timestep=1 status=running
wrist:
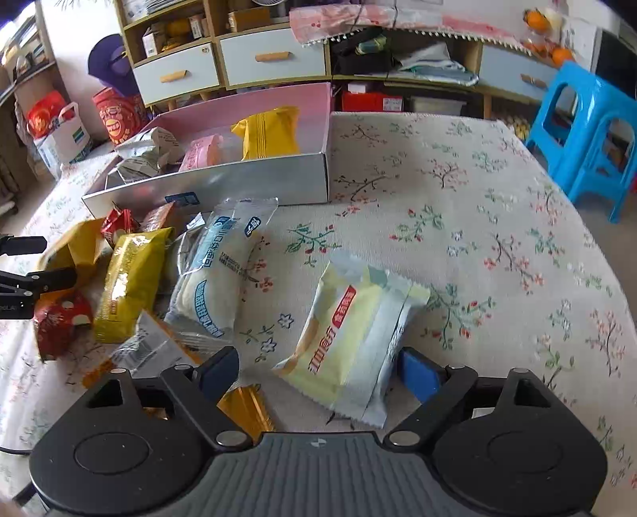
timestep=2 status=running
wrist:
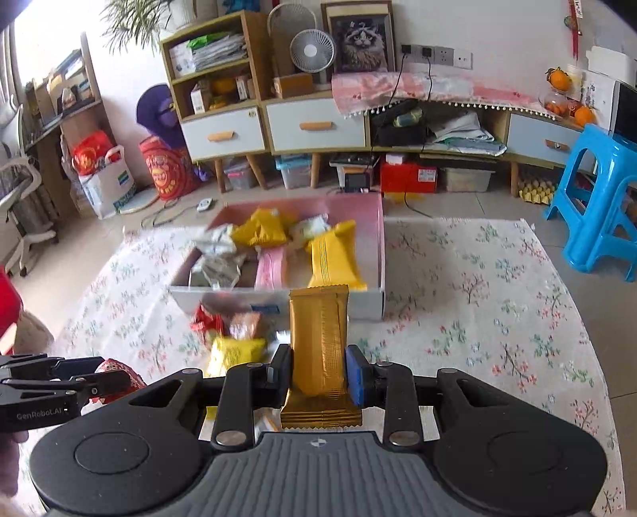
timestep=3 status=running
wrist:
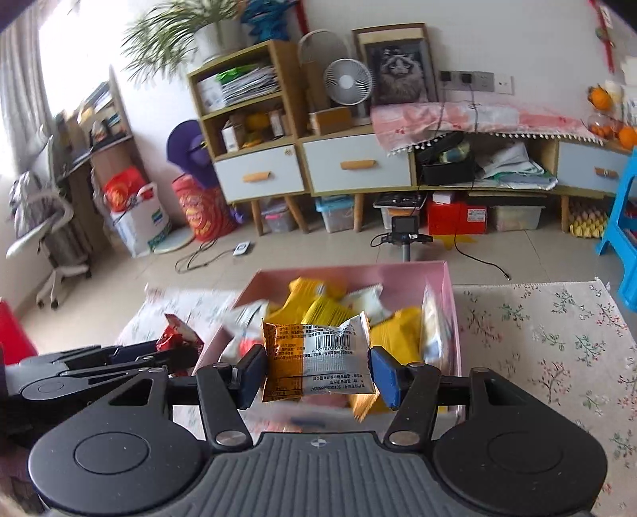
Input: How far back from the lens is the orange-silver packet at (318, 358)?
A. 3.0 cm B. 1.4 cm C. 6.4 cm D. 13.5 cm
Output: D
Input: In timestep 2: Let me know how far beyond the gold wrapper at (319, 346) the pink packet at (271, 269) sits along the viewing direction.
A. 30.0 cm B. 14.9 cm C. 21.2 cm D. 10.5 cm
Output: C
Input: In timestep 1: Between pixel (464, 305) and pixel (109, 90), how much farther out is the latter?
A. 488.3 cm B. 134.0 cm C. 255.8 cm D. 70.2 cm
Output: D
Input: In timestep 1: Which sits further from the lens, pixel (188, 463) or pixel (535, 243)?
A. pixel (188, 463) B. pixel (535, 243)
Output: B
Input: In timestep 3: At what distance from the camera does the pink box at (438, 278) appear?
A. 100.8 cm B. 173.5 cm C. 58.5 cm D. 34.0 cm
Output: D
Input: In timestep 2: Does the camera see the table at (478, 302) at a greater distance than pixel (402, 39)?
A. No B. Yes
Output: A
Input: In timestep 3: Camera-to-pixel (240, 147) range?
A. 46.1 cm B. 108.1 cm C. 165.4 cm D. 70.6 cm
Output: B
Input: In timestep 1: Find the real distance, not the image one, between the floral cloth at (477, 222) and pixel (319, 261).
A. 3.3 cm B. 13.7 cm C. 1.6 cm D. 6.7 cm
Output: B
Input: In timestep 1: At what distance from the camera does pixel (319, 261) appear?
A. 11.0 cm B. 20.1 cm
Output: B
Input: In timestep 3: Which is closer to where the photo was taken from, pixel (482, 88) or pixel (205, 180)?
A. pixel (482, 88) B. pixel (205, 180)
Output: A
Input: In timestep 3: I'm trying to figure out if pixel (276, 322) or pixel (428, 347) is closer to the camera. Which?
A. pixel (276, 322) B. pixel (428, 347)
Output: B
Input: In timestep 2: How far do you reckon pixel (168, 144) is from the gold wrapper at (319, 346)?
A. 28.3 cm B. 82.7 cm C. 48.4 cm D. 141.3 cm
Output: D
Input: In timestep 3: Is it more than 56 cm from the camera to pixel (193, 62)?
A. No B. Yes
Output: B
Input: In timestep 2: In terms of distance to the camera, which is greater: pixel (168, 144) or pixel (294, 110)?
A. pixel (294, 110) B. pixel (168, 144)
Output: B
